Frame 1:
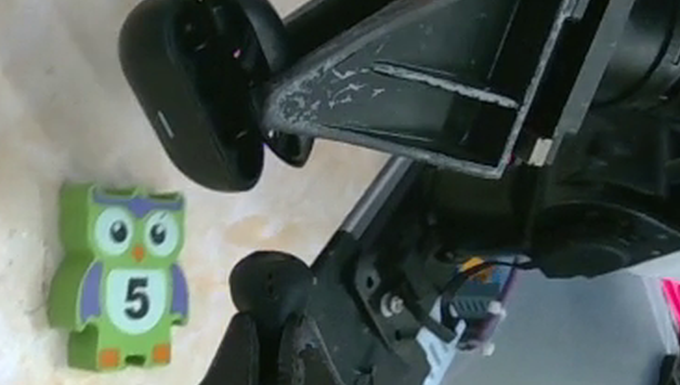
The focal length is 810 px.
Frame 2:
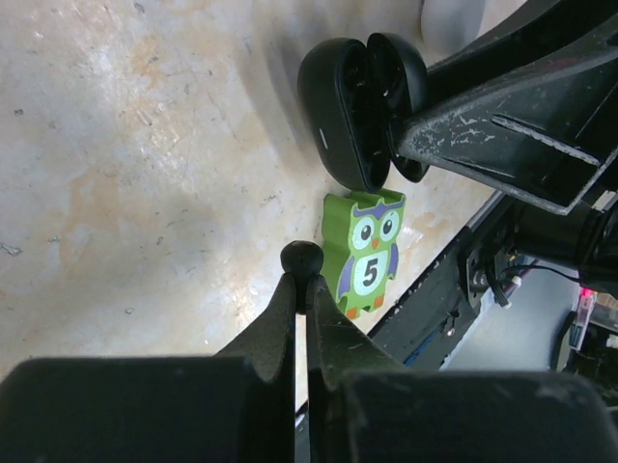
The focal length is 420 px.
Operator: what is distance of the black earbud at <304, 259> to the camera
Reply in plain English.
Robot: Around 14.3 centimetres.
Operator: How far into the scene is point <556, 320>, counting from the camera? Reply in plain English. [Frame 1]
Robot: Looks like 64.4 centimetres.
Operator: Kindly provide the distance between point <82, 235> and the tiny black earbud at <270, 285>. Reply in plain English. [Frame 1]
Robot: Close to 16.8 centimetres.
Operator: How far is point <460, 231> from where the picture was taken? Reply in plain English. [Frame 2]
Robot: Roughly 34.6 centimetres from the viewpoint.
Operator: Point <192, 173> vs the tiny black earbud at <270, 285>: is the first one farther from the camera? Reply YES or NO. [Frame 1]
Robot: YES
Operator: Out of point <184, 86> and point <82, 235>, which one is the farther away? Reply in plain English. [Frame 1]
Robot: Point <82, 235> is further.
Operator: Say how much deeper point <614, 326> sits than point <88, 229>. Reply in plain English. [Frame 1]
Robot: 45.4 centimetres, approximately.
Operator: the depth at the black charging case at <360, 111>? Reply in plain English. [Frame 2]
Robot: Looks like 15.7 centimetres.
